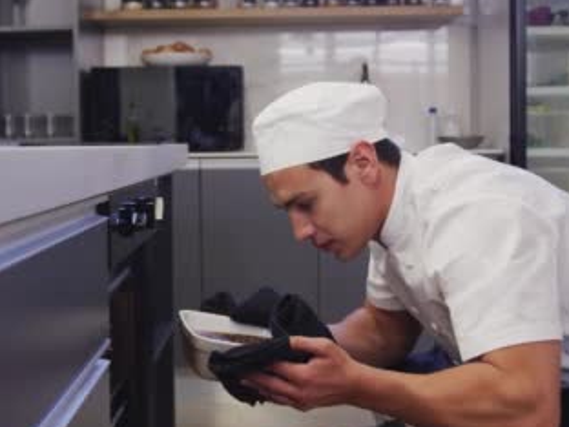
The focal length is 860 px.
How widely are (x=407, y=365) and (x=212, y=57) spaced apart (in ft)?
7.87

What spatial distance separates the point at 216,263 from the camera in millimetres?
3485

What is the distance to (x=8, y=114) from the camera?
3.91m

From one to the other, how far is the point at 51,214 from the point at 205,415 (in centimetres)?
234

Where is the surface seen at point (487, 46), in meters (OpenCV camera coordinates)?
(0.90, -0.74, 3.86)

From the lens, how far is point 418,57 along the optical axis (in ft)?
13.5

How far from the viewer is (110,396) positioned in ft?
3.85

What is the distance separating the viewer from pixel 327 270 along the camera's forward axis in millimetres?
3510

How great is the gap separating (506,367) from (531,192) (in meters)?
0.30

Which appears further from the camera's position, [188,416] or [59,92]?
[59,92]

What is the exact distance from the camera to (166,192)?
6.37 feet

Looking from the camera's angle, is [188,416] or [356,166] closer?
[356,166]

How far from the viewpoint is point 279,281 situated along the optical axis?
3.49 m

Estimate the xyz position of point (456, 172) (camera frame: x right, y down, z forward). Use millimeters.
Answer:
(286, -68, 1442)

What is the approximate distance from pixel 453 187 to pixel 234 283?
7.07ft

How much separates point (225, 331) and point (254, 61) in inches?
102

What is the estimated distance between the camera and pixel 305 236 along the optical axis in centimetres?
149

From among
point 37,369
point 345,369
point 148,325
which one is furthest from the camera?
point 148,325

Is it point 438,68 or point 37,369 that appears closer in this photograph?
point 37,369

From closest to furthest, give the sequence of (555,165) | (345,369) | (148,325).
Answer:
(345,369), (148,325), (555,165)

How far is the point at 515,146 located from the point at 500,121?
0.66 ft

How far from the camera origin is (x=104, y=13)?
12.1 feet

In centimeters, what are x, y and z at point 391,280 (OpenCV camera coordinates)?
(21, 13, 173)
